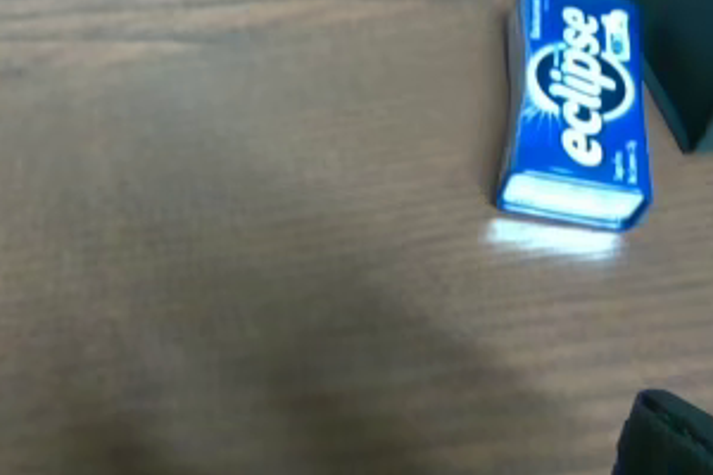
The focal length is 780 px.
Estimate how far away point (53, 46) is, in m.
0.287
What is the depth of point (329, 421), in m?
0.196
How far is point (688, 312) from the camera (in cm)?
20.7
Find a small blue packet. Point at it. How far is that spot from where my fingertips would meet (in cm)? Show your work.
Where the fingertips would meet: pixel (248, 431), depth: about 9.5 cm
Small blue packet: pixel (578, 155), depth: about 21.2 cm
Ahead = object depth - fingertip depth = 21.2 - 9.5 = 11.7 cm
Right of the fingertips: about 9.0 cm
Down from the fingertips: about -3.4 cm
Total distance = sqrt(ahead^2 + right^2 + down^2) = sqrt(11.7^2 + 9.0^2 + (-3.4)^2) = 15.1 cm
